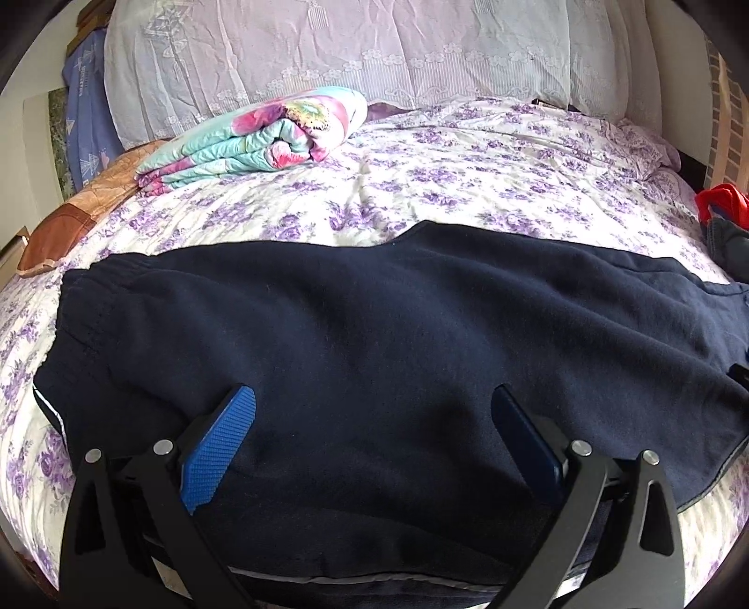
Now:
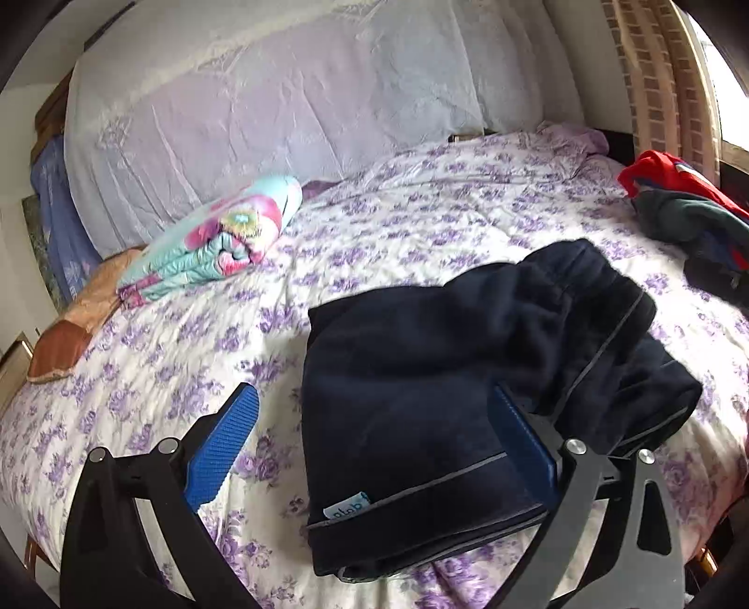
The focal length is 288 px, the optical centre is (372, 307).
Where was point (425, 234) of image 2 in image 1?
[519, 178]
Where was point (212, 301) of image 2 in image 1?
[257, 189]
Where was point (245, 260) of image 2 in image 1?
[304, 154]
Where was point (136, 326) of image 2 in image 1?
[152, 211]
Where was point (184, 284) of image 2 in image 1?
[220, 173]
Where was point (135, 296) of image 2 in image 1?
[156, 182]
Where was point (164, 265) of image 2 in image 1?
[200, 149]
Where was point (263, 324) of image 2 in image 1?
[333, 220]
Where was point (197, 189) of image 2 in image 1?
[248, 87]
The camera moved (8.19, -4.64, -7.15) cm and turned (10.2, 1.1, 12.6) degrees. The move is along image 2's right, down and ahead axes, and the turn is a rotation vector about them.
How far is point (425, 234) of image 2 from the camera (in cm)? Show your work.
In image 1: (519, 178)
Lens distortion: too large to triangulate
Estimated depth: about 46.2 cm
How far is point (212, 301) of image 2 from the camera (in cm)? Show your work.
In image 1: (257, 189)
Lens distortion: too large to triangulate
Estimated depth: about 41.5 cm
